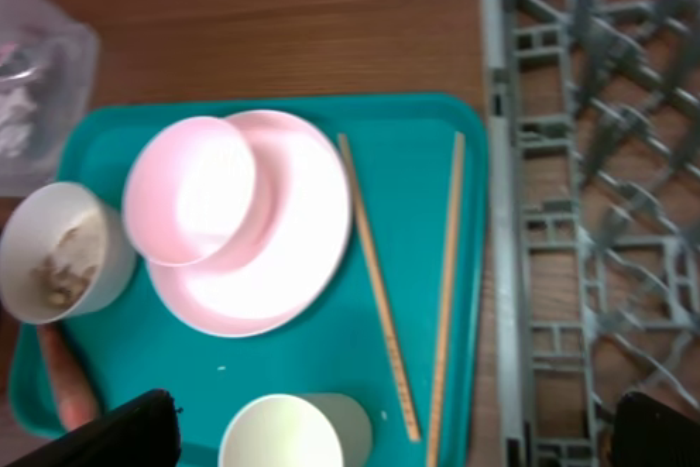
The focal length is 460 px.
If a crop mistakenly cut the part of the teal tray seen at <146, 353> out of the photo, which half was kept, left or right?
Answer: right
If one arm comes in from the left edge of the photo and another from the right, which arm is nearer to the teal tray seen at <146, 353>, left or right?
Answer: left
